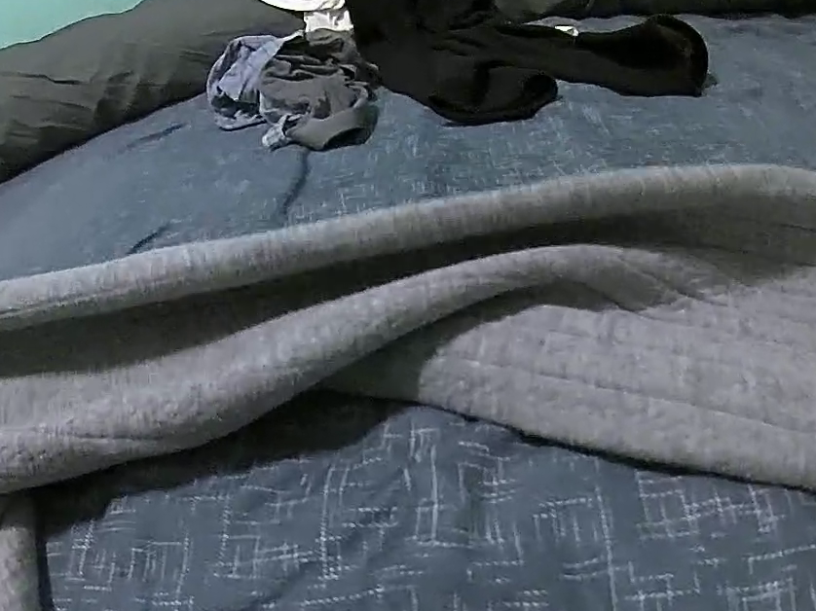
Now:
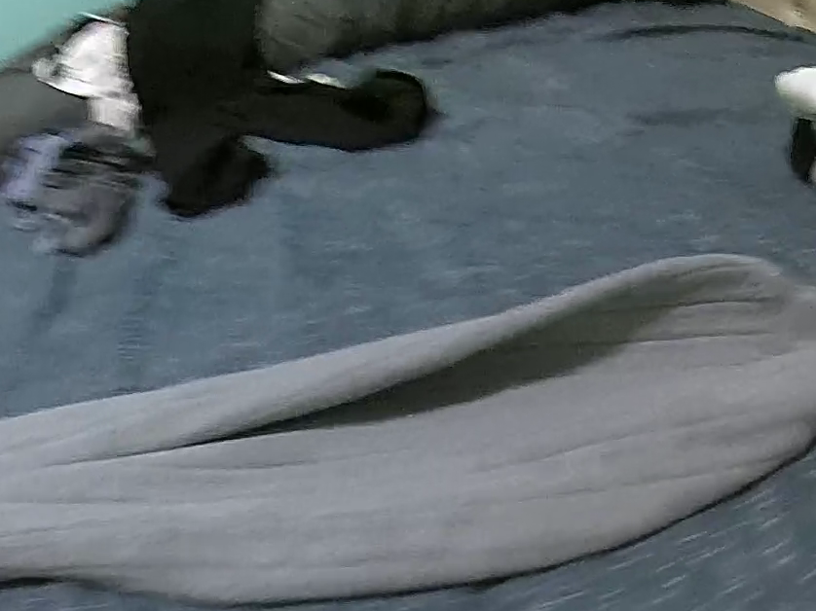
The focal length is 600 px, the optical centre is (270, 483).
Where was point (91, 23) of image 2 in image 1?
out of view
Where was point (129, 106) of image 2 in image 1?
[346, 26]
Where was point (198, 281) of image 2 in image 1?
[501, 180]
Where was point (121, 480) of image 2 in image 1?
[502, 364]
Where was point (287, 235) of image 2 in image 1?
[596, 154]
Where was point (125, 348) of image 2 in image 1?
hidden
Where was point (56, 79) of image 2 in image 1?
out of view
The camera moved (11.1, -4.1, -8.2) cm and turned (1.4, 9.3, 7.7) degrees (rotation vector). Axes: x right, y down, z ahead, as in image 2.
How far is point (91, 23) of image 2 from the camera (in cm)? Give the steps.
Match in image 1: out of view, so can't triangulate
Depth ≈ 67.5 cm
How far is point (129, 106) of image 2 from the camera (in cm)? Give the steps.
Match in image 1: (346, 26)
Lens distortion: too large to triangulate
Depth ≈ 67.1 cm
